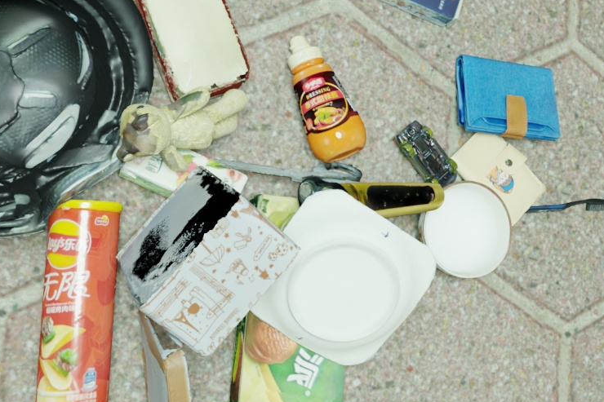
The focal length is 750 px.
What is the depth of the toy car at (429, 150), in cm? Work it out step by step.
Opposite edges: (406, 126), (448, 184)
Real size ≈ 8.7 cm
Apparent size = √((448 − 406)² + (184 − 126)²) = 72 px
Distance = focal length × real size / apparent size = 750 × 8.7 / 72 = 90.6 cm
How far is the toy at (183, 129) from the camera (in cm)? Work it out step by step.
Opposite edges: (119, 126), (237, 126)
Real size ≈ 11.7 cm
Apparent size = 237 − 119 = 118 px
Distance = focal length × real size / apparent size = 750 × 11.7 / 118 = 74.4 cm
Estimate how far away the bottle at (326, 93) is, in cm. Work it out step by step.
Opposite edges: (297, 35), (346, 158)
Real size ≈ 15.1 cm
Apparent size = √((346 − 297)² + (158 − 35)²) = 132 px
Distance = focal length × real size / apparent size = 750 × 15.1 / 132 = 85.8 cm
